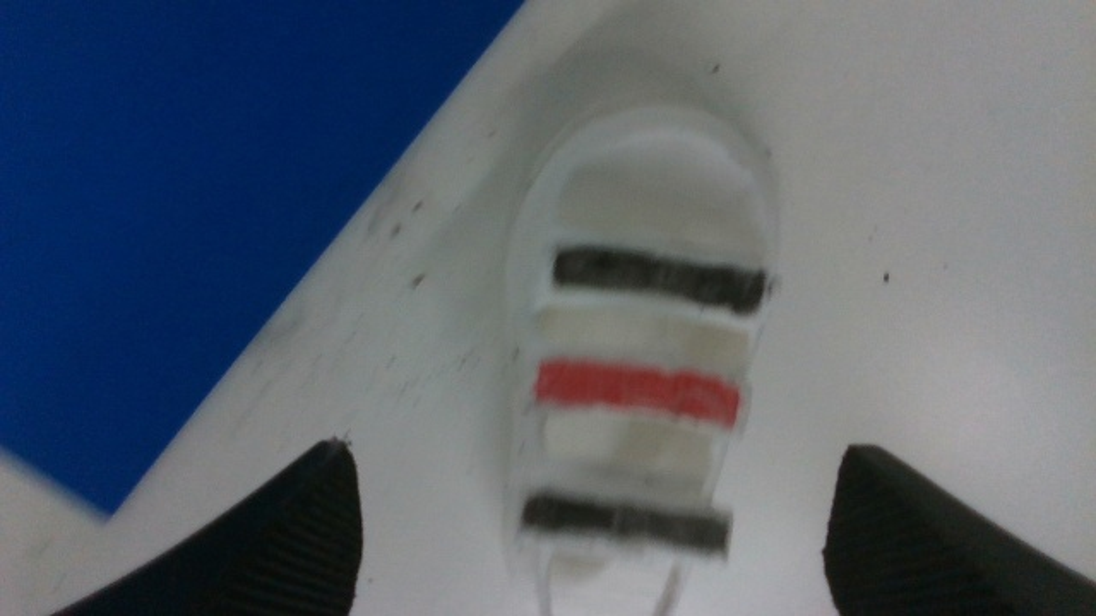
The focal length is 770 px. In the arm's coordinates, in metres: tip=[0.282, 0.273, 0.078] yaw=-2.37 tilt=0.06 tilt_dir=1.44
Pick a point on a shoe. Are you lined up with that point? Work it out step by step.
Shoe: at (637, 367)
Spot straight below the gripper: (592, 409)
Offset right in the picture ≈ 0.008 m
Offset up in the picture ≈ 0.007 m
Picture right, in the arm's axes = (cos(yaw), sin(yaw)) = (cos(-2.37), sin(-2.37)) = (-0.717, -0.697)
Picture up, in the arm's axes = (-sin(yaw), cos(yaw)) = (0.697, -0.717)
Move = offset right × picture right + offset up × picture up = 0.008 × (-0.717, -0.697) + 0.007 × (0.697, -0.717) = (-0.001, -0.011) m
Goal = tip + move = (0.282, 0.273) + (-0.001, -0.011) = (0.281, 0.262) m
Length of the move = √((-0.001)² + (-0.011)²) = 0.011 m
Lined up (within 0.02 m)? 0.011 < 0.02, so yes
